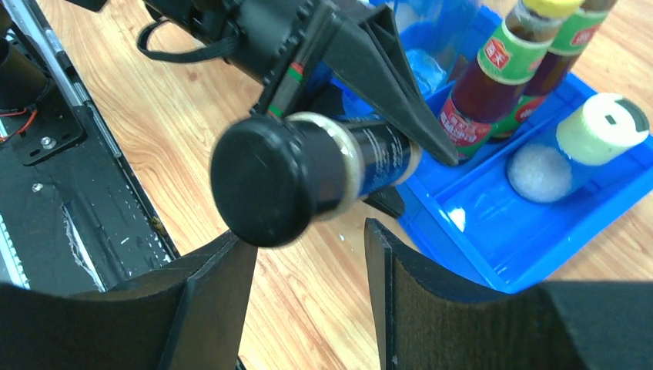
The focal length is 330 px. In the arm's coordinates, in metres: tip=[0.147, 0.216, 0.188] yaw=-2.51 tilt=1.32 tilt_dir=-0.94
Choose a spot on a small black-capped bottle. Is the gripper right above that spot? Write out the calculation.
Small black-capped bottle: at (296, 167)
Spot straight below the gripper: (310, 226)
Error right in the image ≈ -0.003 m
Error up in the image ≈ -0.002 m
Image right, in the arm's axes = (cos(yaw), sin(yaw)) = (cos(-2.51), sin(-2.51)) = (-0.807, -0.590)
Image up, in the arm's axes = (-sin(yaw), cos(yaw)) = (0.590, -0.807)
Move = error right * image right + error up * image up = -0.003 * (-0.807, -0.590) + (-0.002) * (0.590, -0.807) = (0.001, 0.003) m
Target = tip + move = (0.147, 0.216) + (0.001, 0.003) = (0.148, 0.219) m
Length of the move = sqrt(0.001^2 + 0.003^2) = 0.003 m
Lined up (within 0.02 m)? 0.003 < 0.02, so yes
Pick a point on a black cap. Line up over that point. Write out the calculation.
Black cap: at (266, 183)
Spot straight below the gripper: (310, 226)
Error right in the image ≈ -0.012 m
Error up in the image ≈ -0.004 m
Image right, in the arm's axes = (cos(yaw), sin(yaw)) = (cos(-2.51), sin(-2.51)) = (-0.807, -0.590)
Image up, in the arm's axes = (-sin(yaw), cos(yaw)) = (0.590, -0.807)
Move = error right * image right + error up * image up = -0.012 * (-0.807, -0.590) + (-0.004) * (0.590, -0.807) = (0.007, 0.010) m
Target = tip + move = (0.147, 0.216) + (0.007, 0.010) = (0.154, 0.226) m
Length of the move = sqrt(0.007^2 + 0.010^2) = 0.012 m
Lined up before the move (within 0.02 m)? 0.012 < 0.02, so yes
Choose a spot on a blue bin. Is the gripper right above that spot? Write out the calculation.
Blue bin: at (486, 233)
Spot straight below the gripper: (310, 226)
Error right in the image ≈ 0.165 m
Error up in the image ≈ 0.051 m (measured parallel to the ground, though from here the point appears below the landing spot)
Image right, in the arm's axes = (cos(yaw), sin(yaw)) = (cos(-2.51), sin(-2.51)) = (-0.807, -0.590)
Image up, in the arm's axes = (-sin(yaw), cos(yaw)) = (0.590, -0.807)
Move = error right * image right + error up * image up = 0.165 * (-0.807, -0.590) + 0.051 * (0.590, -0.807) = (-0.103, -0.139) m
Target = tip + move = (0.147, 0.216) + (-0.103, -0.139) = (0.044, 0.077) m
Length of the move = sqrt((-0.103)^2 + (-0.139)^2) = 0.173 m
Lined up (within 0.02 m)? 0.173 >= 0.02, so no
